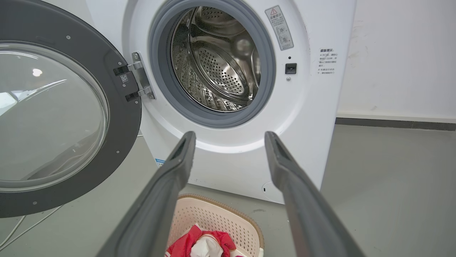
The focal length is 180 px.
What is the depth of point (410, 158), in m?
0.714
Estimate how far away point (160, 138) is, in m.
0.630
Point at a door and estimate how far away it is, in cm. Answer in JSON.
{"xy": [121, 117], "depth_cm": 48.4}
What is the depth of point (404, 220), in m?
0.524
